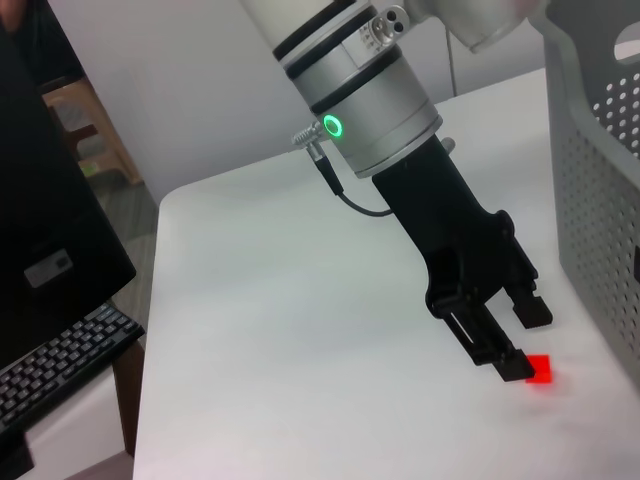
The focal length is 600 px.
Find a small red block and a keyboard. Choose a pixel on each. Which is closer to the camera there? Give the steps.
Small red block: pixel (540, 370), depth ≈ 37.5 cm
Keyboard: pixel (61, 370), depth ≈ 77.9 cm
Compare the depths: 37.5 < 77.9
Closer to the camera: small red block
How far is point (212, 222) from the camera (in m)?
0.620
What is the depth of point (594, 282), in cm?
37.2
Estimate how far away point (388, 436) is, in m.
0.379
